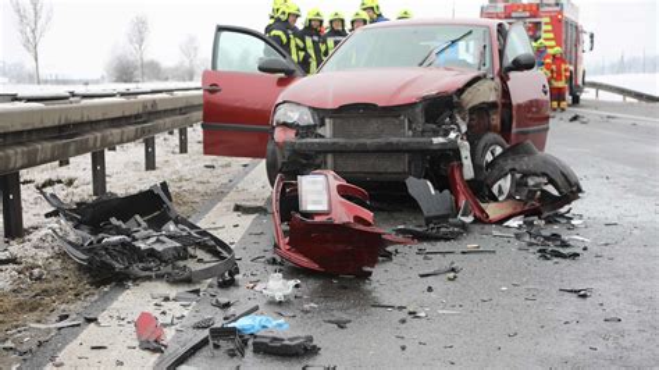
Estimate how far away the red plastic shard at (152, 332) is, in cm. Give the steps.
Edges: (150, 312), (150, 351)
Physical size ≈ 16.7 cm
Size in pixels = 351 − 312 = 39 px
Focal length ≈ 800 px
Distance = focal length × physical size ÷ size in pixels = 800 × 16.7 ÷ 39 = 342.6 cm
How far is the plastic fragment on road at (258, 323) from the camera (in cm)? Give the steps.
Edges: (228, 326), (282, 318)
Physical size ≈ 24.5 cm
Size in pixels = √((282 − 228)² + (326 − 318)²) = 55 px
Distance = focal length × physical size ÷ size in pixels = 800 × 24.5 ÷ 55 = 356.4 cm
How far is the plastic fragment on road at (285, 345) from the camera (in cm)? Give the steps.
Edges: (251, 345), (317, 345)
Physical size ≈ 27.0 cm
Size in pixels = 317 − 251 = 66 px
Distance = focal length × physical size ÷ size in pixels = 800 × 27.0 ÷ 66 = 327.3 cm
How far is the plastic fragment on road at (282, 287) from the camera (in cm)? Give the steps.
Edges: (282, 274), (268, 298)
Physical size ≈ 14.9 cm
Size in pixels = √((282 − 268)² + (298 − 274)²) = 28 px
Distance = focal length × physical size ÷ size in pixels = 800 × 14.9 ÷ 28 = 425.7 cm
